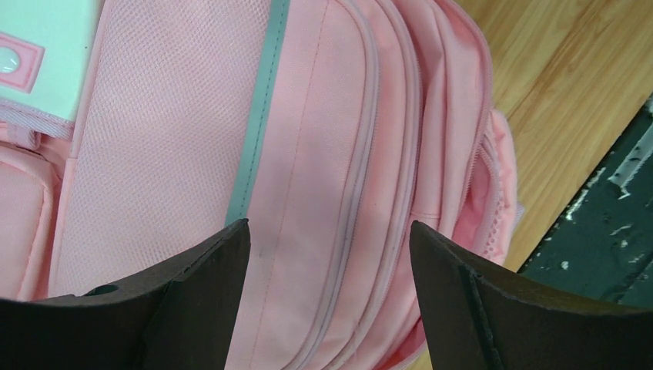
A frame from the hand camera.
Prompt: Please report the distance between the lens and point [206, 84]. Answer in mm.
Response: 171 millimetres

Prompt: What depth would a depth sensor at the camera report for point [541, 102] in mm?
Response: 229 millimetres

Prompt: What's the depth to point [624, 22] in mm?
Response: 223 millimetres

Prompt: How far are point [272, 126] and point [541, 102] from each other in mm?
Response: 189 millimetres

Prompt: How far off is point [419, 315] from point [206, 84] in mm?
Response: 168 millimetres

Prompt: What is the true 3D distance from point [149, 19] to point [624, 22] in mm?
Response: 297 millimetres

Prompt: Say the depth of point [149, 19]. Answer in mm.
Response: 168 millimetres

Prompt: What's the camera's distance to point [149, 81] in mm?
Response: 172 millimetres

